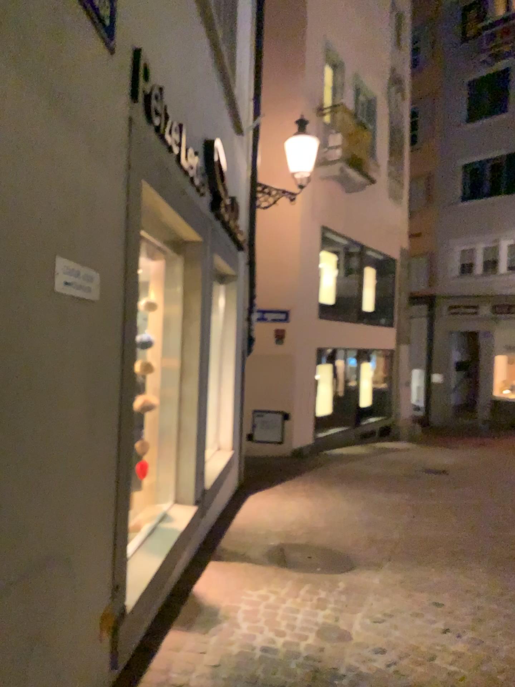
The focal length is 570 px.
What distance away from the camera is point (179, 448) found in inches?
169

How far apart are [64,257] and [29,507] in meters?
0.70

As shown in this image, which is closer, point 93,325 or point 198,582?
point 93,325

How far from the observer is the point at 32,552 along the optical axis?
1.54 meters

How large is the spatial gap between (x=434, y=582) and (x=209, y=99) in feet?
11.5

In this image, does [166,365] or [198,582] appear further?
[166,365]

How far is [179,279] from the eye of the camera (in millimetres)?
4062

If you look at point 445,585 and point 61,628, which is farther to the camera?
point 445,585

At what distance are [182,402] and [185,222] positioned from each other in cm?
142

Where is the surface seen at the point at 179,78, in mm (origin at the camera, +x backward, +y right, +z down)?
(-3061, -409, -1375)

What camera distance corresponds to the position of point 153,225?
3.36 meters

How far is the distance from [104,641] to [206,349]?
2290mm

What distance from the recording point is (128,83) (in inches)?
88.7

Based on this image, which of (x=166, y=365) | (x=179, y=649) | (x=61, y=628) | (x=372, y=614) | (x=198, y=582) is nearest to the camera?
(x=61, y=628)

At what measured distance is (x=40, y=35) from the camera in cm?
146

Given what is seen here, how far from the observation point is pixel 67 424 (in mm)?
1758

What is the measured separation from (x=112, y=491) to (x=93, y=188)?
46.0 inches

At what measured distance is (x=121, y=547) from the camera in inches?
93.0

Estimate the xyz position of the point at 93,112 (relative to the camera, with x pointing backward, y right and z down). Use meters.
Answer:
(-1.86, -0.53, -0.72)

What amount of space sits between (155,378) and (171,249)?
0.91m

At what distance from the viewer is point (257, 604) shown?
10.9 ft

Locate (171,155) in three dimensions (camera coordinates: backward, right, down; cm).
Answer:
(-284, -42, -89)

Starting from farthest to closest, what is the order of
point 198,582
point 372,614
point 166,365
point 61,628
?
point 166,365, point 198,582, point 372,614, point 61,628
